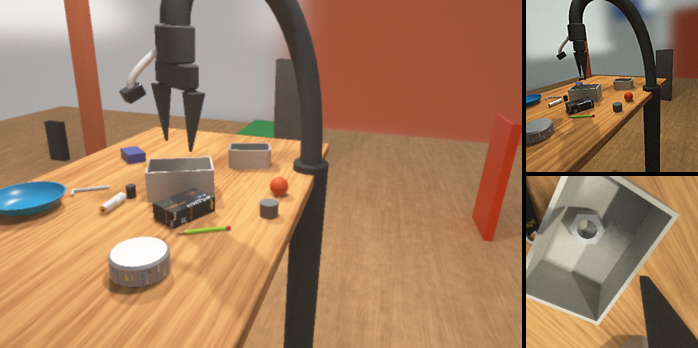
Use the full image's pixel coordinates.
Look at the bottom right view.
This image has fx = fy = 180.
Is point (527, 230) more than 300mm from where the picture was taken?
No.

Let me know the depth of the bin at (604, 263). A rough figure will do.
Around 231mm.

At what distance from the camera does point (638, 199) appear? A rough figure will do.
It's roughly 192mm from the lens.

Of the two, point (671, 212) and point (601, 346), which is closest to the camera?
The nearer one is point (671, 212).

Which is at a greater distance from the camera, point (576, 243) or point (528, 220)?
Point (576, 243), it's more distant.

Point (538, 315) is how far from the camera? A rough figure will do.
Estimated at 279mm.

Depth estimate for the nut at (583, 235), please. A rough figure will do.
Maybe 202mm.

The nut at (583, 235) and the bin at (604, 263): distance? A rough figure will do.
It's about 47mm.

